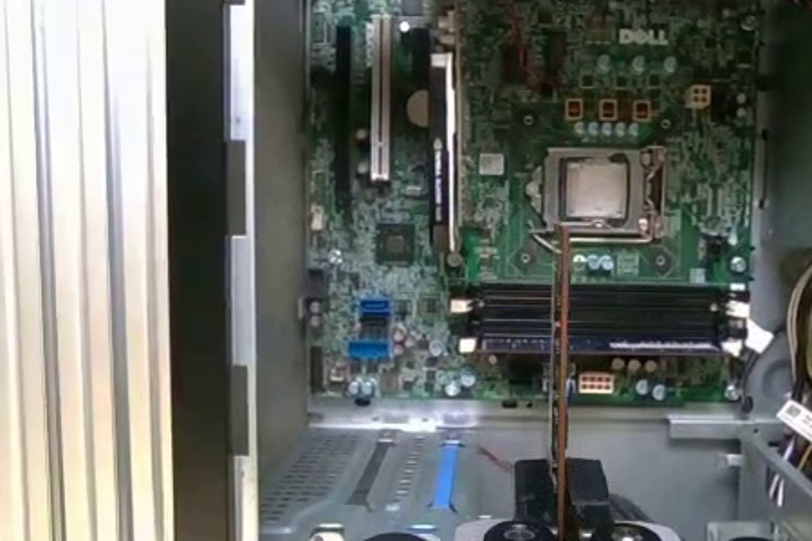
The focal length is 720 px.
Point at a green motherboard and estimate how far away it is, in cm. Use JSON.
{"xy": [609, 98], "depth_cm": 38.9}
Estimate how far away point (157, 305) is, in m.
0.412
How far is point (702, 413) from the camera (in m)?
0.413
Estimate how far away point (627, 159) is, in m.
0.385
